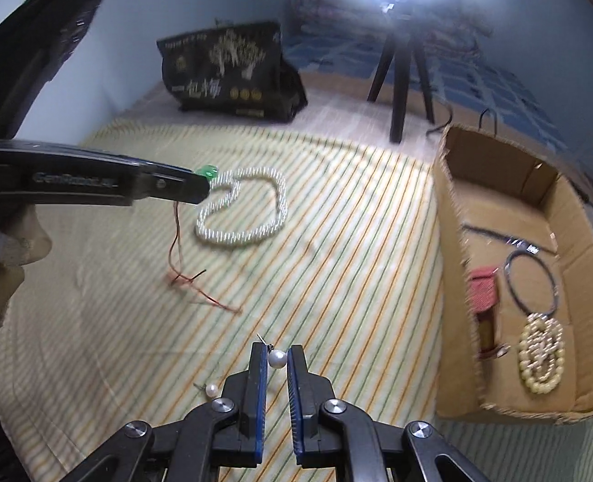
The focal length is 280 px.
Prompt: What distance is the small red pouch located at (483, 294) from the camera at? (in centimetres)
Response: Around 13.1 cm.

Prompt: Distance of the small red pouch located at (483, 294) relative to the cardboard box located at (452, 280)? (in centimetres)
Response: Looks like 3.4 cm.

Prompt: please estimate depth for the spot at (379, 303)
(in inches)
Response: That's 7.5 in.

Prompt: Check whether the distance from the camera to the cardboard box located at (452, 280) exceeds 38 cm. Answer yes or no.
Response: no

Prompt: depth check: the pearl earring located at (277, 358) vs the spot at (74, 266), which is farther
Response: That's the spot at (74, 266).

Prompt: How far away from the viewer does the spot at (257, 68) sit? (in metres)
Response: Its depth is about 0.317 m.

